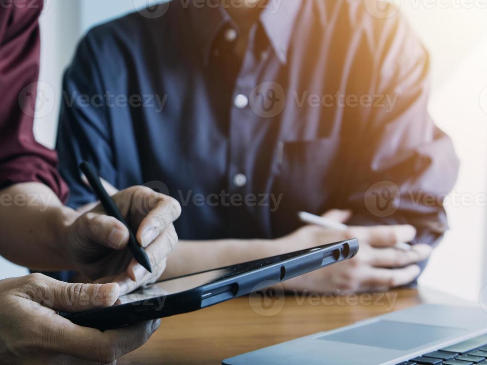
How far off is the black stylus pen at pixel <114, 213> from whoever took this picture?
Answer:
67.9 centimetres
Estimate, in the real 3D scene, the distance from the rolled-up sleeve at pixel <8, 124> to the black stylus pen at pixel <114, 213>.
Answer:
24.6 centimetres
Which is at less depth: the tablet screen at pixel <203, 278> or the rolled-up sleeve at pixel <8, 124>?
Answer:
The tablet screen
